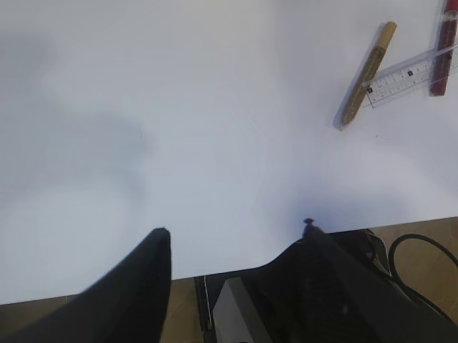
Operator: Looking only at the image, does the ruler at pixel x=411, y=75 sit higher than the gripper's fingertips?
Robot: Yes.
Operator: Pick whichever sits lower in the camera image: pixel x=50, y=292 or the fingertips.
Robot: Pixel x=50, y=292.
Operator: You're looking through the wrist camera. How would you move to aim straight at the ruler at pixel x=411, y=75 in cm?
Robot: 19.8 cm right; 1.9 cm up.
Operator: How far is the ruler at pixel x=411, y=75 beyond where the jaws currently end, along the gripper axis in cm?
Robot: Roughly 30.1 cm.
